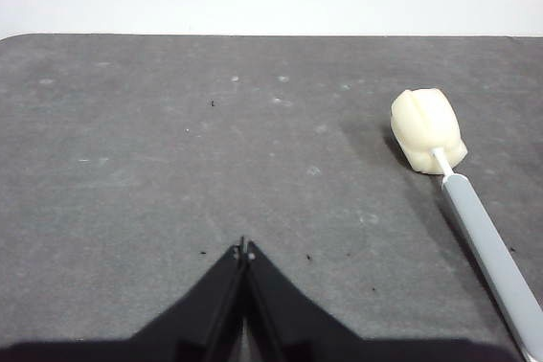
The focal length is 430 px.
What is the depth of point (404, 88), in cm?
54.8
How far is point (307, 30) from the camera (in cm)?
72.2
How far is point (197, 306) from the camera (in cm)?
9.1
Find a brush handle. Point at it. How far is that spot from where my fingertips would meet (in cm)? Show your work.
Where the fingertips would meet: at (243, 256), depth ≈ 13.3 cm
Brush handle: at (522, 313), depth ≈ 24.4 cm
Forward = object depth - fingertip depth = 24.4 - 13.3 = 11.1 cm
Right of the fingertips ≈ 15.6 cm
Down from the fingertips ≈ 5.5 cm
Total distance = √(forward² + right² + down²) = √(11.1² + 15.6² + 5.5²) = 19.9 cm
